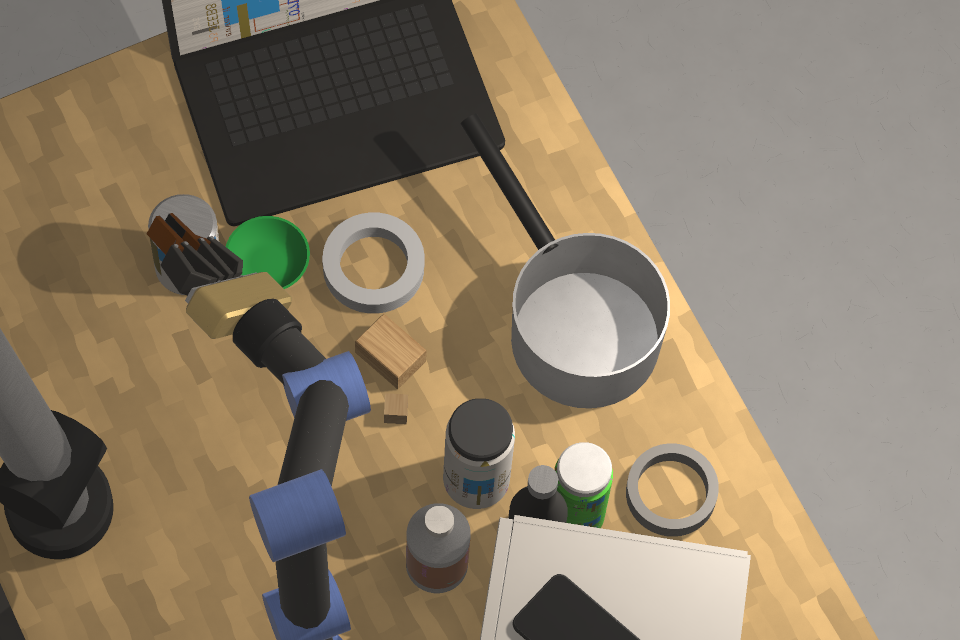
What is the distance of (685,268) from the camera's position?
4.142 metres

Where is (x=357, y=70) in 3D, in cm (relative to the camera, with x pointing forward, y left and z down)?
(326.1, 14.0, -28.6)

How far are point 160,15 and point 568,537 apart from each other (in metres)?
1.703

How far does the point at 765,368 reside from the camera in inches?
160.67

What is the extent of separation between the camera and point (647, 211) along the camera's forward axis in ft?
13.705

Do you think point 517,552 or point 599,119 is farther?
point 599,119

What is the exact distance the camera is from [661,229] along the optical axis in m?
4.166

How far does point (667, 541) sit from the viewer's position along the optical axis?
111.37 inches

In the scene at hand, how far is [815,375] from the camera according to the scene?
407.9 centimetres

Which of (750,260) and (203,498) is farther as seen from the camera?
(750,260)

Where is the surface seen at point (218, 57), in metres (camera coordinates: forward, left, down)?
(3.263, 0.300, -0.301)

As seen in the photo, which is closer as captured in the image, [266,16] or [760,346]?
[266,16]

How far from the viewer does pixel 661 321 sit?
311.3cm

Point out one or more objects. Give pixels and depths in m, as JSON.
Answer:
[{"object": "pot", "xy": [579, 303], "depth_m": 3.161}, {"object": "bottle", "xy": [437, 548], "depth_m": 2.925}]

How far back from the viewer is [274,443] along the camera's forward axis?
3.085m

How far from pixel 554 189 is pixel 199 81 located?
42.4 cm

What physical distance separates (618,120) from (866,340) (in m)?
0.498

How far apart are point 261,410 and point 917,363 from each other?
131.7 centimetres
